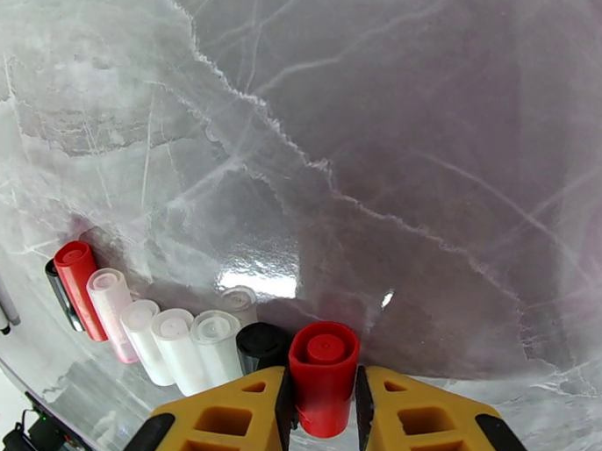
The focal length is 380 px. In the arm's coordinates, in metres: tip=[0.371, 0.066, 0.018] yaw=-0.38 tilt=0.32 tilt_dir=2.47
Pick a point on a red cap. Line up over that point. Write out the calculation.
Red cap: pixel (78, 282)
Spot straight below the gripper: (330, 380)
Offset right in the image ~ -0.092 m
Offset up in the image ~ 0.012 m
Image right, in the arm's axes = (cos(yaw), sin(yaw)) = (cos(-0.38), sin(-0.38)) = (0.929, -0.371)
Image up, in the arm's axes = (-sin(yaw), cos(yaw)) = (0.371, 0.929)
Move = offset right * image right + offset up * image up = -0.092 * (0.929, -0.371) + 0.012 * (0.371, 0.929) = (-0.081, 0.045) m
Target = tip + move = (0.371, 0.066) + (-0.081, 0.045) = (0.290, 0.111) m
Length of the move = sqrt((-0.081)**2 + 0.045**2) = 0.093 m
Lined up before the move (within 0.02 m)? 0.093 >= 0.02, so no
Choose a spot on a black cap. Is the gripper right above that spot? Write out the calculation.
Black cap: pixel (263, 347)
Spot straight below the gripper: (330, 380)
Offset right in the image ~ -0.018 m
Offset up in the image ~ 0.009 m
Image right, in the arm's axes = (cos(yaw), sin(yaw)) = (cos(-0.38), sin(-0.38)) = (0.929, -0.371)
Image up, in the arm's axes = (-sin(yaw), cos(yaw)) = (0.371, 0.929)
Move = offset right * image right + offset up * image up = -0.018 * (0.929, -0.371) + 0.009 * (0.371, 0.929) = (-0.013, 0.015) m
Target = tip + move = (0.371, 0.066) + (-0.013, 0.015) = (0.358, 0.081) m
Length of the move = sqrt((-0.013)**2 + 0.015**2) = 0.01985 m
Lined up (within 0.02 m)? 0.01985 < 0.02, so yes
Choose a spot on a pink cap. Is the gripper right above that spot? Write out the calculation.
Pink cap: pixel (111, 309)
Spot straight below the gripper: (330, 380)
Offset right in the image ~ -0.078 m
Offset up in the image ~ 0.003 m
Image right, in the arm's axes = (cos(yaw), sin(yaw)) = (cos(-0.38), sin(-0.38)) = (0.929, -0.371)
Image up, in the arm's axes = (-sin(yaw), cos(yaw)) = (0.371, 0.929)
Move = offset right * image right + offset up * image up = -0.078 * (0.929, -0.371) + 0.003 * (0.371, 0.929) = (-0.071, 0.032) m
Target = tip + move = (0.371, 0.066) + (-0.071, 0.032) = (0.300, 0.098) m
Length of the move = sqrt((-0.071)**2 + 0.032**2) = 0.078 m
Lined up (within 0.02 m)? 0.078 >= 0.02, so no
